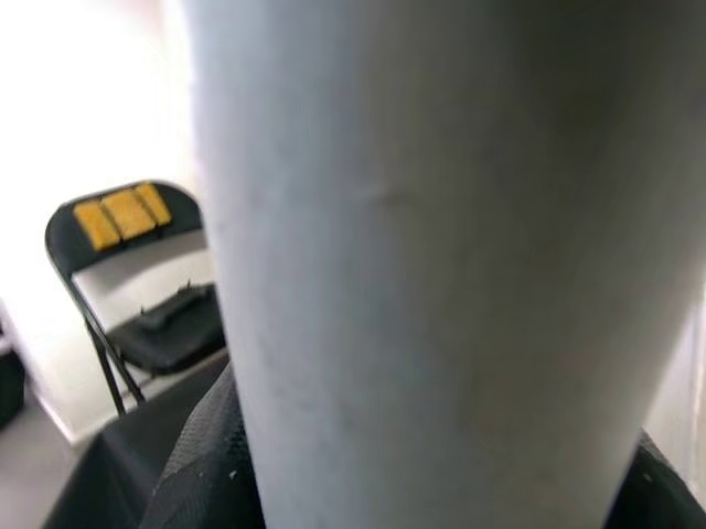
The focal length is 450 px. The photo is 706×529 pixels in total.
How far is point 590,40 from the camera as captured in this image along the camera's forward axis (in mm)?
49

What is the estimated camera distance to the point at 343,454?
62mm

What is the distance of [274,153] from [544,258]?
0.116 feet

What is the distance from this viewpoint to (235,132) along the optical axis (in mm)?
55

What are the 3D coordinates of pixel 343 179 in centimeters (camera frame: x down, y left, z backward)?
(-1.0, 0.1, -5.3)

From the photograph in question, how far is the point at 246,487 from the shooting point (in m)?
0.06

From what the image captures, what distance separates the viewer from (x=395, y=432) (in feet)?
0.20

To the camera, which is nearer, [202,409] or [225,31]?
[225,31]

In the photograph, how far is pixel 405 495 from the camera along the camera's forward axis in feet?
0.21

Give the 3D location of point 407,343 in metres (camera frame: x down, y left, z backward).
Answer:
(0.010, -0.007, -0.056)

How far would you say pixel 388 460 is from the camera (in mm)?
61

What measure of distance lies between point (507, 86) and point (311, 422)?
0.05 meters

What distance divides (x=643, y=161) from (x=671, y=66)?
11mm

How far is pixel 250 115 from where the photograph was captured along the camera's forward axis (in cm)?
5.3

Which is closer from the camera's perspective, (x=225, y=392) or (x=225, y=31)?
(x=225, y=31)

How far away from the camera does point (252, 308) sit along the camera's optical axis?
6.3 cm

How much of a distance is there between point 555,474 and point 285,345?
0.04m

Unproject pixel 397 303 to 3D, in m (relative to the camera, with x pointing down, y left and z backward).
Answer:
(0.005, -0.005, -0.055)

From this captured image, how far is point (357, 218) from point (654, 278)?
0.04 m
